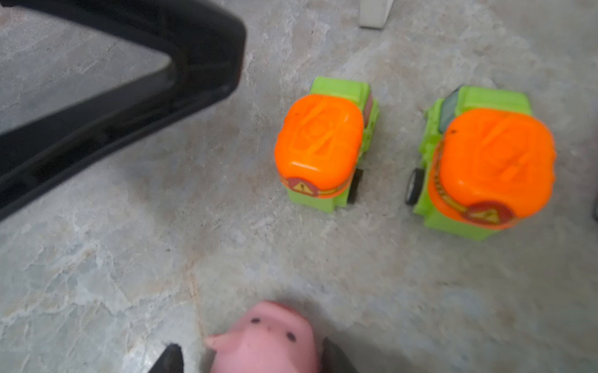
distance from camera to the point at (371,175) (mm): 125
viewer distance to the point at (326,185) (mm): 91
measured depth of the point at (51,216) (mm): 128
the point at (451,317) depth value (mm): 104
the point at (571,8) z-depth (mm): 149
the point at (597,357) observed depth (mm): 99
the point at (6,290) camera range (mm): 115
